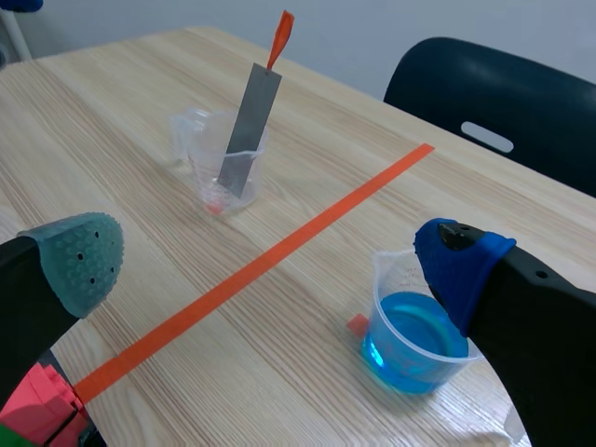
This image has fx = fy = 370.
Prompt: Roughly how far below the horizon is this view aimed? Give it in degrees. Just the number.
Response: 45

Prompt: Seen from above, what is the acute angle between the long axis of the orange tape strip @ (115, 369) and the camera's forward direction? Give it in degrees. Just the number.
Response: 40

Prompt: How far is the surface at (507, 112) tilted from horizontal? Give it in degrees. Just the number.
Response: 79

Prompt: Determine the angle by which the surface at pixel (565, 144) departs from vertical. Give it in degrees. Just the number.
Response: 12

